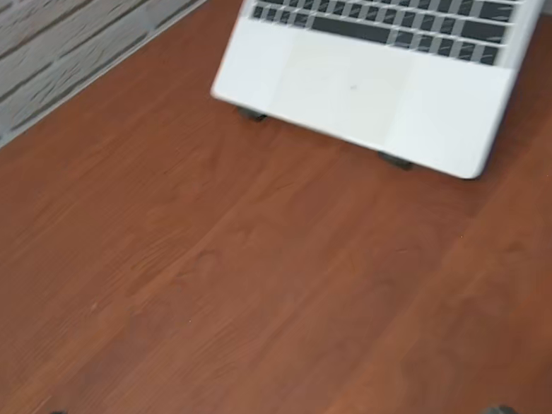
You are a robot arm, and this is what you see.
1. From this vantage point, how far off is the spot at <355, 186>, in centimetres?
Approximately 44.8 centimetres.
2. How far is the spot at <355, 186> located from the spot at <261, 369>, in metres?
Best guess: 0.176 metres.
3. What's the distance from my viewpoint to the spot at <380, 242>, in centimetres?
The depth is 40.5 centimetres.
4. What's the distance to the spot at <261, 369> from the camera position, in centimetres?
Close to 36.8 centimetres.
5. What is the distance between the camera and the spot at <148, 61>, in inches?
I'd estimate 26.9 inches.
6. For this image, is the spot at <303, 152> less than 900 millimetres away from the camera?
Yep
